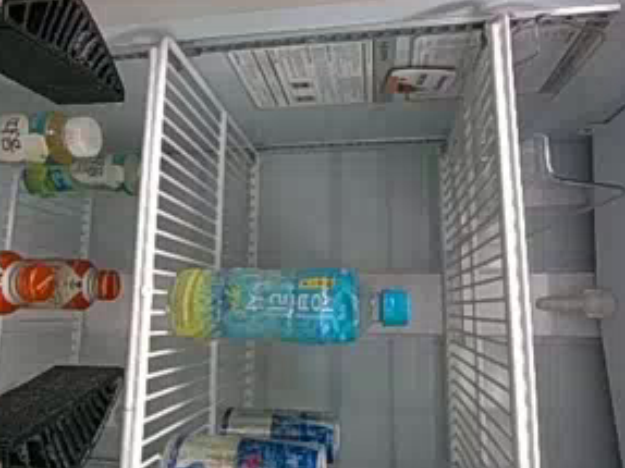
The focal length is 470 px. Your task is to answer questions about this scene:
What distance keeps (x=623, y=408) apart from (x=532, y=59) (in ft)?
1.38

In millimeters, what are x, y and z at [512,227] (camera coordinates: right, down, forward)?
(142, -5, 339)

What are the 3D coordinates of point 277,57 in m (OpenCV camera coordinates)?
(-0.035, -0.174, 0.463)

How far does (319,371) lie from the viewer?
0.69 metres

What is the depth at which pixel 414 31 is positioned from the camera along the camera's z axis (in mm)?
414

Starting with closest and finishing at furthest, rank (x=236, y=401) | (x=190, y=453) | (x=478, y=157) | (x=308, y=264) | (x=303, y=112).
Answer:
1. (x=190, y=453)
2. (x=478, y=157)
3. (x=303, y=112)
4. (x=236, y=401)
5. (x=308, y=264)

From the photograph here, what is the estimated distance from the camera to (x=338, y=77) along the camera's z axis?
0.50 m

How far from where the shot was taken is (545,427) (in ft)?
2.05

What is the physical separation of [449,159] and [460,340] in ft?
0.79

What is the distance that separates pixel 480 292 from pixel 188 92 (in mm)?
361

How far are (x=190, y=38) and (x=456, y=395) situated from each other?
0.54 m

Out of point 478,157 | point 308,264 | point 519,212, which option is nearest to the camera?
point 519,212

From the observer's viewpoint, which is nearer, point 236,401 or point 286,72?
point 286,72

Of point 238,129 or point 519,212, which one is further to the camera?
point 238,129

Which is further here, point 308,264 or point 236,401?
point 308,264

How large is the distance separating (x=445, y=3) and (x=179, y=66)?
0.806 ft

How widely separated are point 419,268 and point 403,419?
0.689 feet

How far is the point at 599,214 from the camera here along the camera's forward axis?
0.62 metres

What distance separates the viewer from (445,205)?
67.1 cm

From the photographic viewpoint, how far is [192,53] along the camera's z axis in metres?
0.45

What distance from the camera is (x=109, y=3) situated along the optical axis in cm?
37.9

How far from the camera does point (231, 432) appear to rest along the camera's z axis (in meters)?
0.51

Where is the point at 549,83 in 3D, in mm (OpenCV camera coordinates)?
(251, -160, 506)
